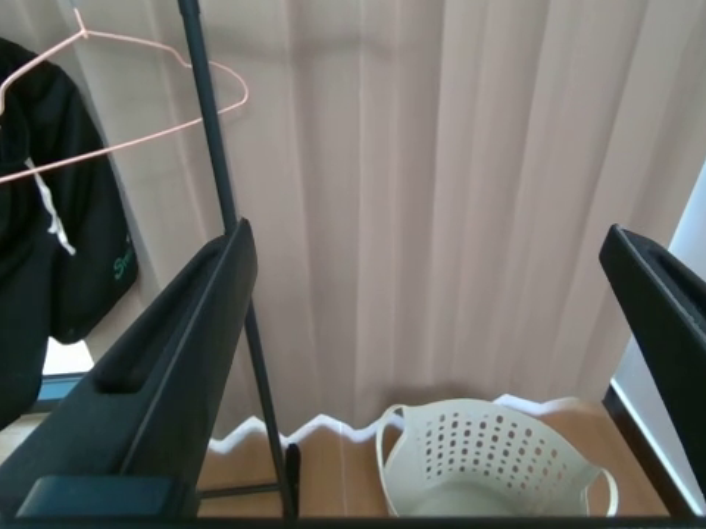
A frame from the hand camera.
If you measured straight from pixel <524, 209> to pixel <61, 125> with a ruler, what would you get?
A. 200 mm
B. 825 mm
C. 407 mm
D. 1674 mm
B.

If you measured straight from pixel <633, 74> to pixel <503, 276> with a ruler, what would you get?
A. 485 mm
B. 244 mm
A.

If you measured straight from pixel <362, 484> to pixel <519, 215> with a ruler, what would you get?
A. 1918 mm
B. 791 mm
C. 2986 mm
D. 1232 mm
B.

